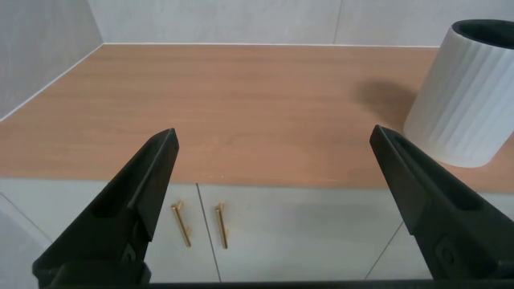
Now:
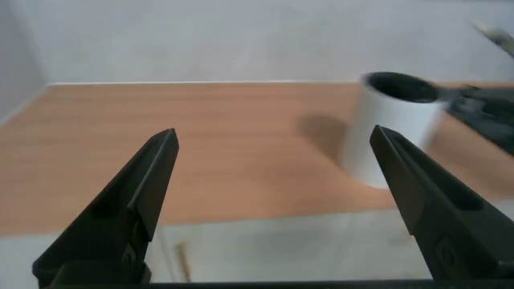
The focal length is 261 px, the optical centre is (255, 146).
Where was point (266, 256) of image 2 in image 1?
[309, 229]
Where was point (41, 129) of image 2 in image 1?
[95, 84]
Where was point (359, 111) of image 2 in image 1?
[441, 67]
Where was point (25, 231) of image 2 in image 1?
[74, 176]
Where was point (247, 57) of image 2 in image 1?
[302, 16]
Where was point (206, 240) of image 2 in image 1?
[246, 204]
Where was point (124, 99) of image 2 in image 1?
[172, 58]
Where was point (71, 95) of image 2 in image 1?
[124, 55]
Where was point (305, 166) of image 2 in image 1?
[362, 135]
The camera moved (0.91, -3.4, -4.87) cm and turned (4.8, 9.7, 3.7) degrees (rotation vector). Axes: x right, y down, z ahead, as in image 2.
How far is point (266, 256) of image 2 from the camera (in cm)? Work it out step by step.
Match in image 1: (309, 229)
Lens distortion: small
Corrected for the turn = (309, 229) rotated by (-4.8, -9.7, -3.7) degrees = (271, 249)
Shift in y = 249 - 256 = -7 px, too small to triangulate
Estimated depth ≈ 57.5 cm
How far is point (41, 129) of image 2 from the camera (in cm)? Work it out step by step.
Match in image 1: (95, 84)
Lens distortion: small
Corrected for the turn = (95, 84) rotated by (-4.8, -9.7, -3.7) degrees = (26, 113)
Shift in y = 113 - 129 = -16 px
Pixels from centre = 113 - 146 = -33 px
Depth = (focal length * move down - pixels from centre * move ahead) / shift = (261 * (-3.4) - (-33) * (-4.87)) / (-16) = (-887.4 - 160.71) / (-16) = -1048.11 / (-16) = 65.5 cm
